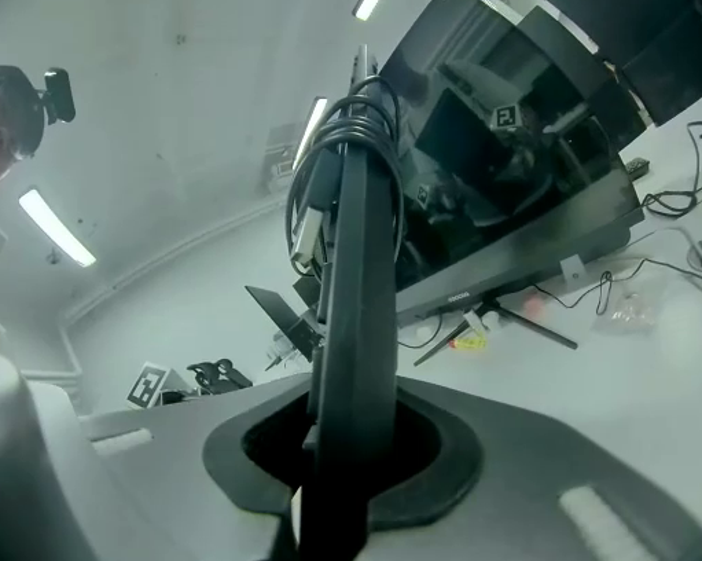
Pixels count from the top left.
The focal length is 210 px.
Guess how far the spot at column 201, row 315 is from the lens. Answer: 8.5ft
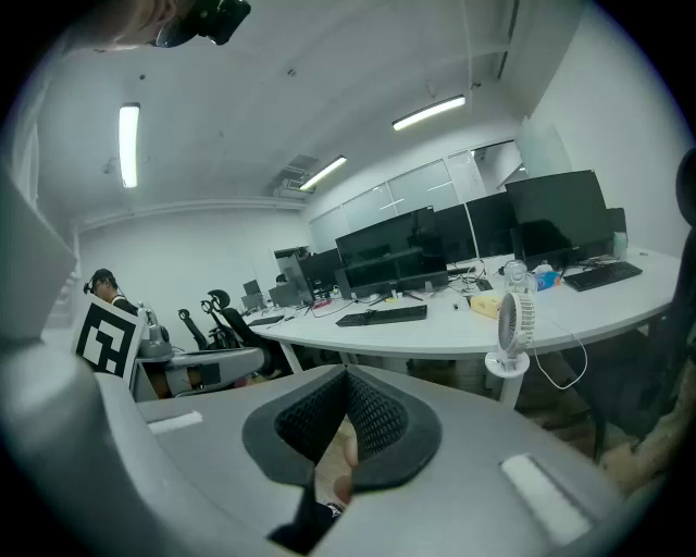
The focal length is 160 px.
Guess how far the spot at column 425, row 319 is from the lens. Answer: 2.0ft
